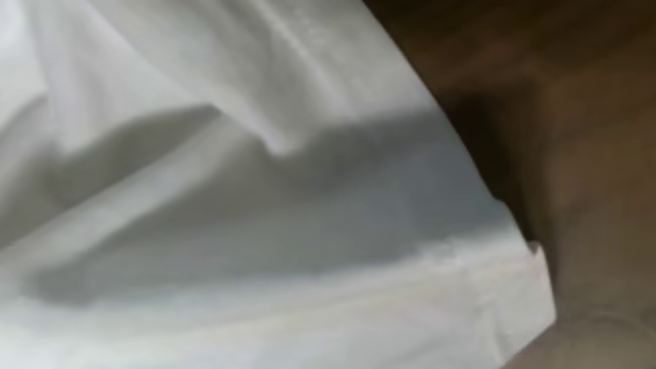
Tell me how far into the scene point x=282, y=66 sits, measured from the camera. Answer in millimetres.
164 mm
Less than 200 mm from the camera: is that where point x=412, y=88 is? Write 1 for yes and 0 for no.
1
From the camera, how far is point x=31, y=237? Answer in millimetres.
164 mm
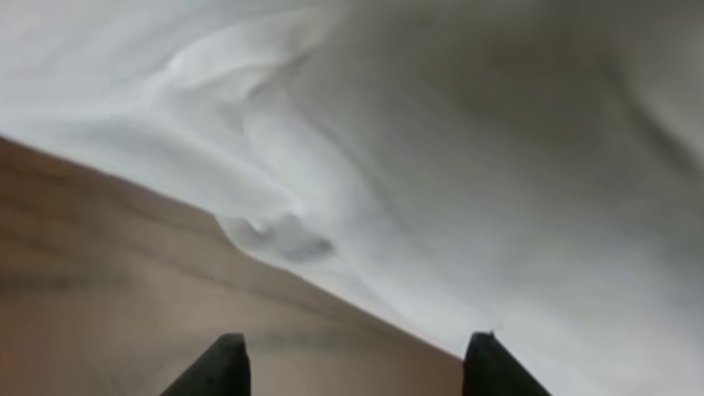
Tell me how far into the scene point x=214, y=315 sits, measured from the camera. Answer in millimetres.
190 mm
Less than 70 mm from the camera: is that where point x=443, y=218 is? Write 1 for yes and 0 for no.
0
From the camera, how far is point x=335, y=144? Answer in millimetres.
176 mm
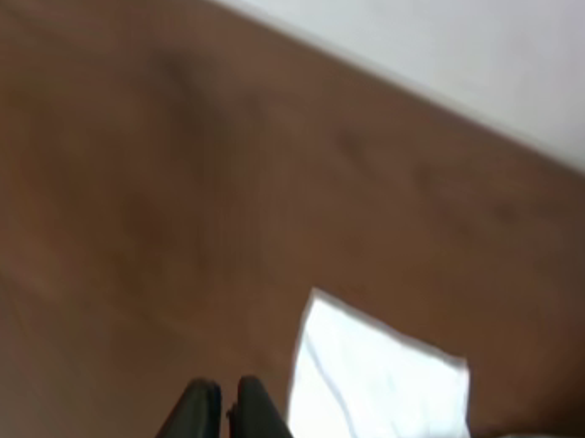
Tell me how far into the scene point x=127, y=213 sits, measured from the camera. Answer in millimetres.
460 mm
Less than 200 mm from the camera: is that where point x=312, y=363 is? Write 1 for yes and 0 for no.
0
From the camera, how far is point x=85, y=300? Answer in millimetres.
421 mm
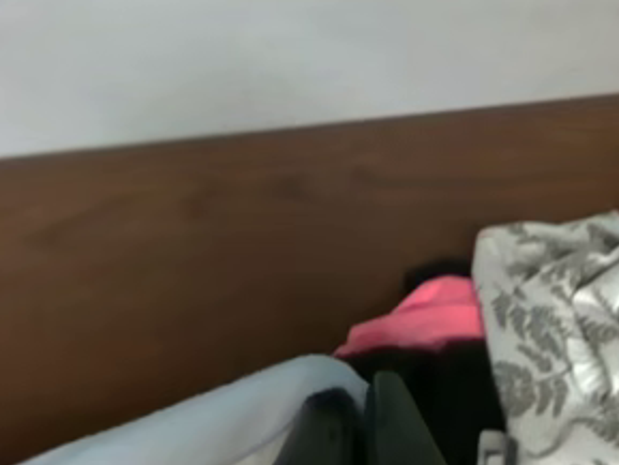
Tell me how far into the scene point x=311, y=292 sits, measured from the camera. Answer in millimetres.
630 mm
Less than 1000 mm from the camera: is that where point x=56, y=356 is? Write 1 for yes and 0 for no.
1
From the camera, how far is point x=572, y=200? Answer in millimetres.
705 mm
